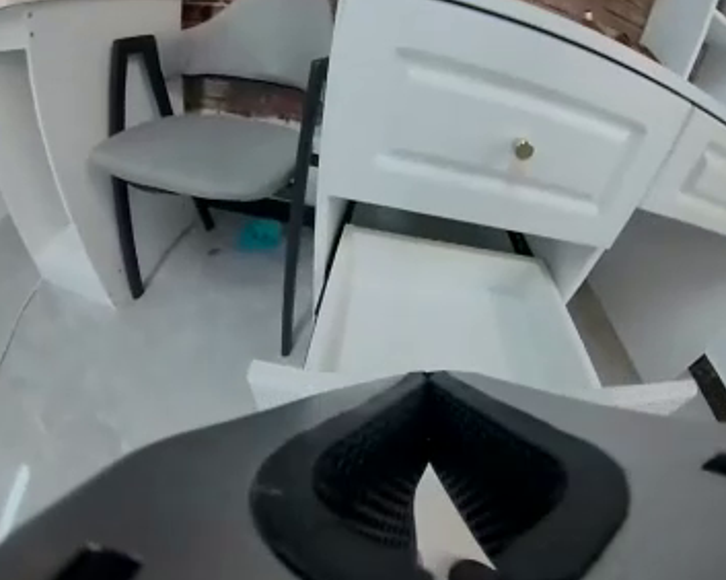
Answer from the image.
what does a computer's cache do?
It keeps frequently used data somewhere quick to reach so it can be accessed faster.
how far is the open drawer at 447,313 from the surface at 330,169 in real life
Approx. 0.290 metres.
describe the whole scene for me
A wrist or hand-held gripper camera looks down at white furniture with a drawer pulled open. A grey chair with a dark frame stands to the left on a pale, shiny floor. Brick-patterned wall shows in the background, and the dark gripper fills the bottom of the frame.
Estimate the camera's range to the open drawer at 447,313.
Approx. 0.482 metres.
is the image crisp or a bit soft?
A bit soft.
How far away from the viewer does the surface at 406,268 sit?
Approx. 0.500 metres.
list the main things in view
A grey chair, white furniture with drawers, a small teal item on the floor, a brick-patterned wall and the dark gripper.
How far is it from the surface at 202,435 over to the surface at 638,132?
Approx. 0.409 metres.
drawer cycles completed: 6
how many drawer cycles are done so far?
6 cycles
